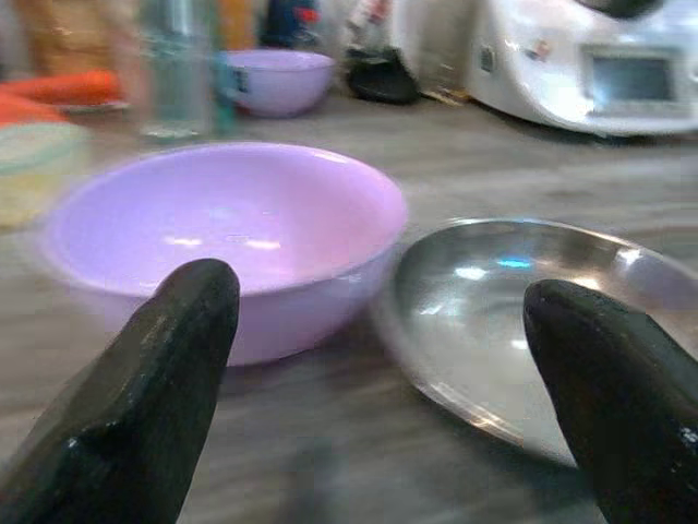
Between point (x=313, y=204) and point (x=419, y=173), what's closest to the camera? point (x=313, y=204)
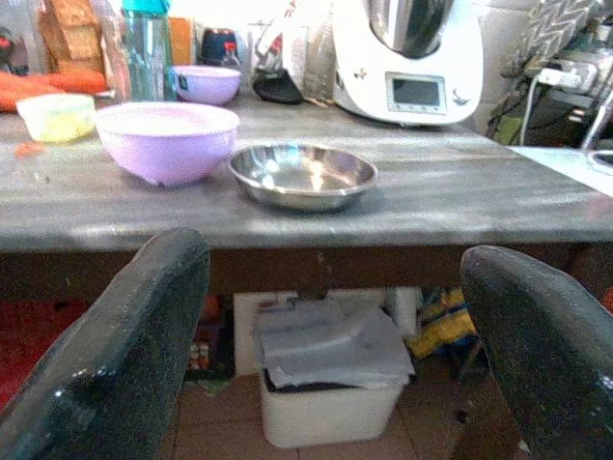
Between point (x=358, y=326) and point (x=339, y=227), what's closest to the camera? point (x=339, y=227)
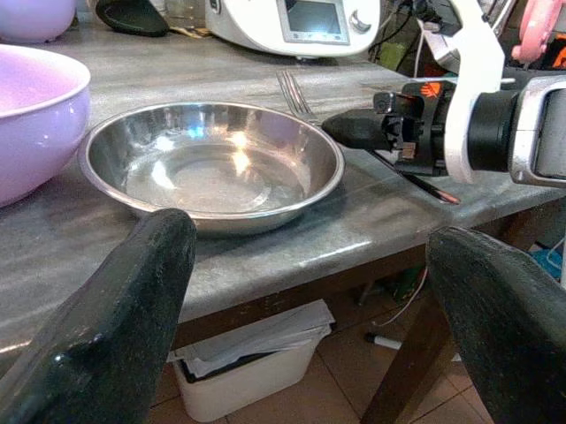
Between point (x=360, y=162) and point (x=151, y=23), what's closest to the camera? point (x=360, y=162)
